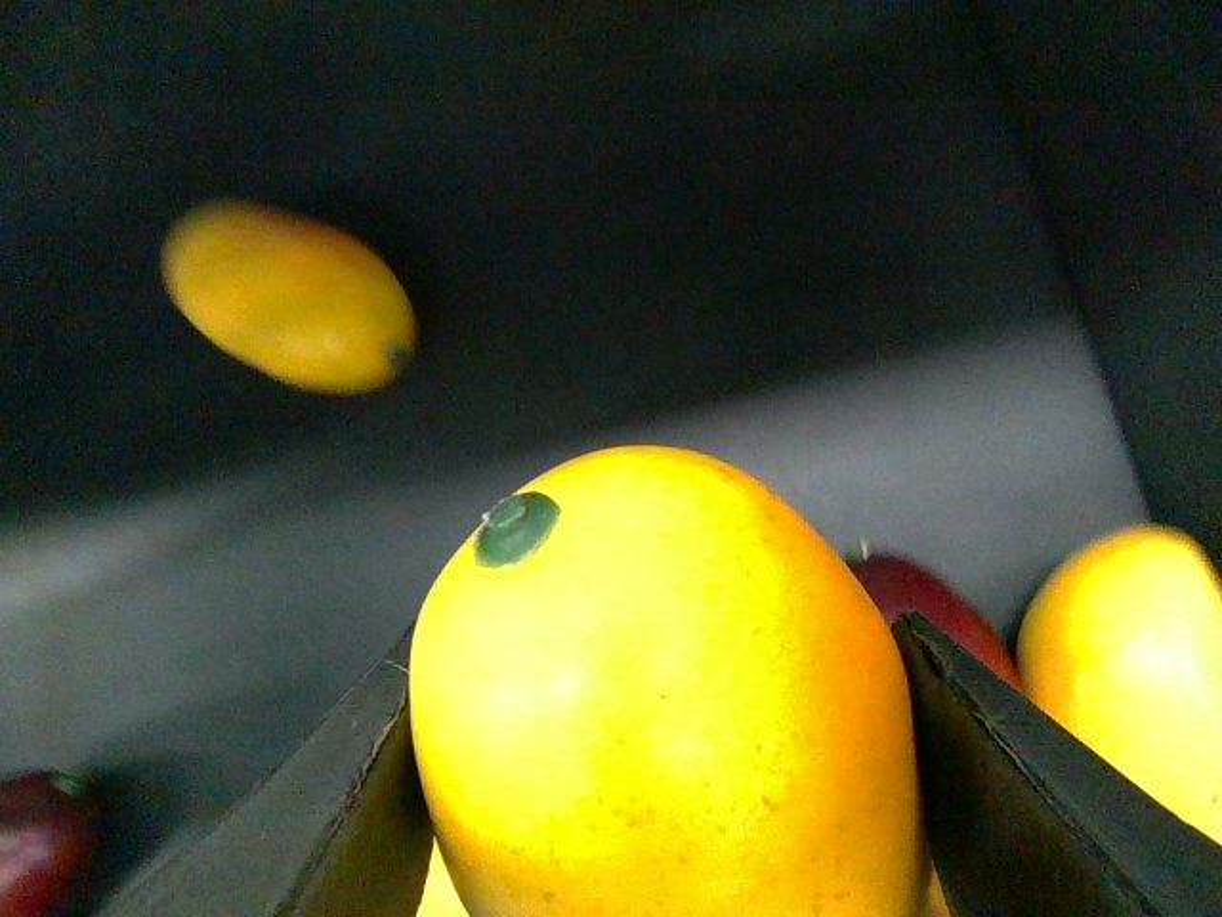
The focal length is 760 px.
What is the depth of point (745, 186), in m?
0.297
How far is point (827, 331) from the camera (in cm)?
27.8
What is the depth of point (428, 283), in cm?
32.0
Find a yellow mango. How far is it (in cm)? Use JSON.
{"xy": [661, 698], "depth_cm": 6.9}
